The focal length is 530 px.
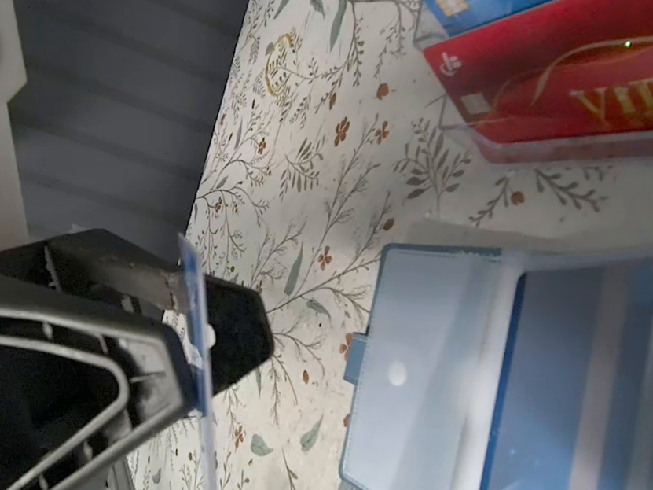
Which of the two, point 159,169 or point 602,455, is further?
point 159,169

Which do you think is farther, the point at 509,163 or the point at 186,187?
the point at 186,187

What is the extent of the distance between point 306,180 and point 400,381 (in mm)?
190

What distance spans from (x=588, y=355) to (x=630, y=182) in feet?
0.209

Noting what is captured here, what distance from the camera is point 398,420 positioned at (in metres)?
0.215

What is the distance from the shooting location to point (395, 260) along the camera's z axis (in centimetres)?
23.6

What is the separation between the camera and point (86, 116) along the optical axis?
58.0 centimetres

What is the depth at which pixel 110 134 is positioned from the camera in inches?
23.45

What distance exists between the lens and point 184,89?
2.069ft

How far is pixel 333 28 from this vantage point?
0.401m

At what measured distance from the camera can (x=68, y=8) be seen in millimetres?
556

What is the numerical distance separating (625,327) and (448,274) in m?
0.074

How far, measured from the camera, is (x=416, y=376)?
0.705 feet

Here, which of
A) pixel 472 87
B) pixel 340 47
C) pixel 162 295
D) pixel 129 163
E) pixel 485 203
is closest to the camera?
pixel 162 295

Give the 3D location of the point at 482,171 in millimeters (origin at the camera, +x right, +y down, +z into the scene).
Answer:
(63, -29, 246)

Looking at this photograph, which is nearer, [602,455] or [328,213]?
[602,455]

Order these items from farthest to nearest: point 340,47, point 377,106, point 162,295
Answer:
point 340,47
point 377,106
point 162,295

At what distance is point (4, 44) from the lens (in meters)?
0.141

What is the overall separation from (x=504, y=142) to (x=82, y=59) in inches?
20.23

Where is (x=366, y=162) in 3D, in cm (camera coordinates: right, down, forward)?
(2.0, -4.4, 32.3)

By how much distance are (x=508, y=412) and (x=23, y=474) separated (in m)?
0.143

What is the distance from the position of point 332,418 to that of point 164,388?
20.6 cm

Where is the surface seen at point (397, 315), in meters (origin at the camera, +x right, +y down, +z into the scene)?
(0.027, 0.028, 0.228)
